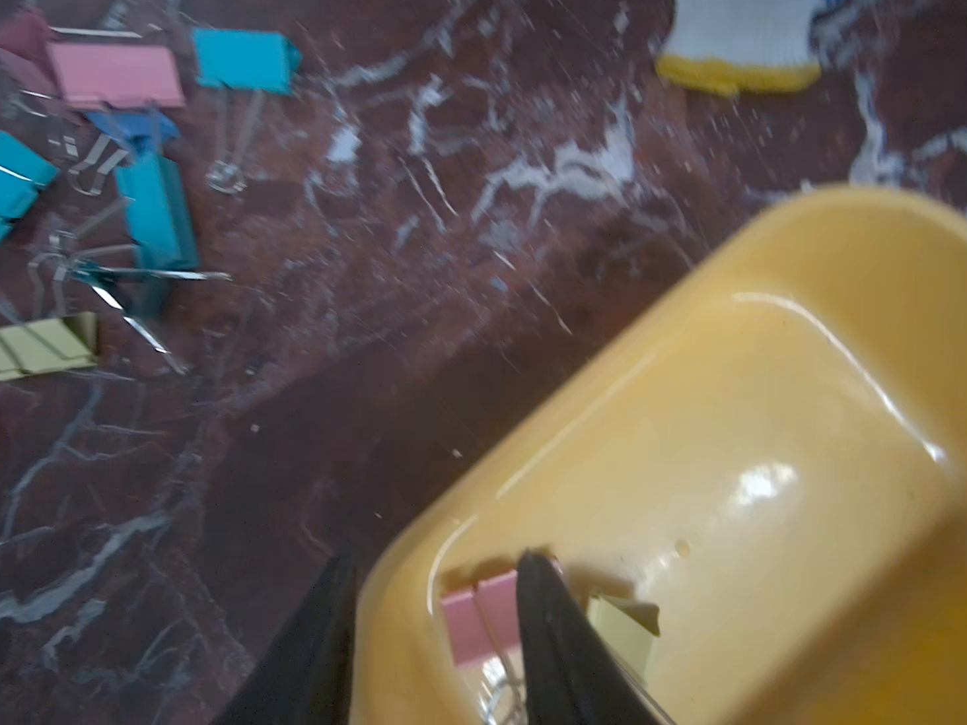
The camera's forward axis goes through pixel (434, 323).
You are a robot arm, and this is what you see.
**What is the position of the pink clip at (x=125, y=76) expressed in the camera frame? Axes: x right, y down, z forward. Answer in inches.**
[-6.1, -4.6, 8.8]

